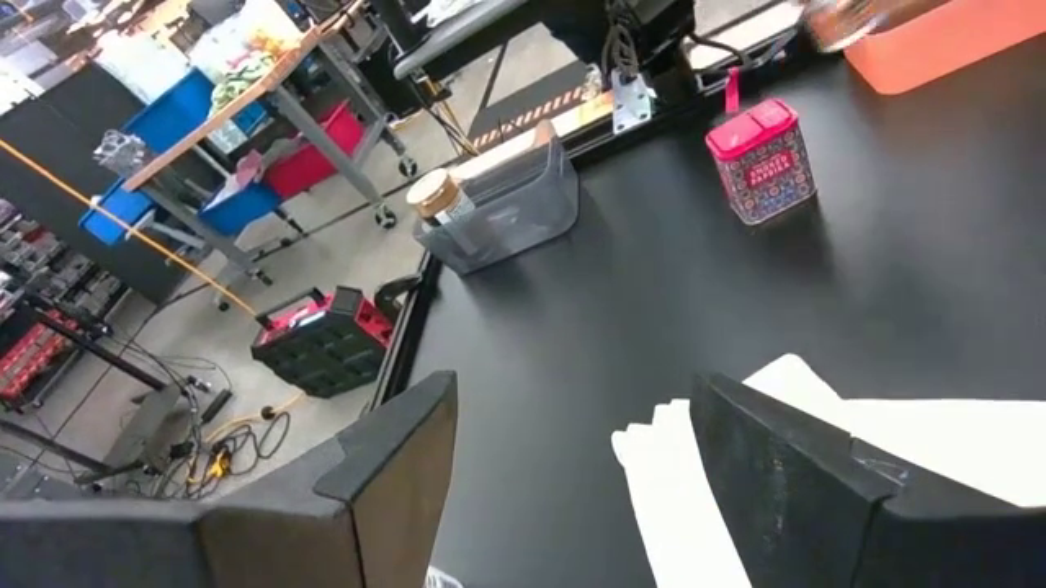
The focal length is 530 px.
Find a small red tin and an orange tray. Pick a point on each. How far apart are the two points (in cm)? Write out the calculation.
Small red tin: pixel (757, 146), depth ≈ 42.1 cm
Orange tray: pixel (968, 30), depth ≈ 43.4 cm
Difference across the image ≈ 20.7 cm
Depth difference = 43.4 − 42.1 = 1.3 cm
Distance = √(difference across the image² + depth difference²) = √(20.7² + 1.3²) = 20.7 cm
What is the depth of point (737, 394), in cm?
9.1
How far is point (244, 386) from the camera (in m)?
2.85
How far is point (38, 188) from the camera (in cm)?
372.6
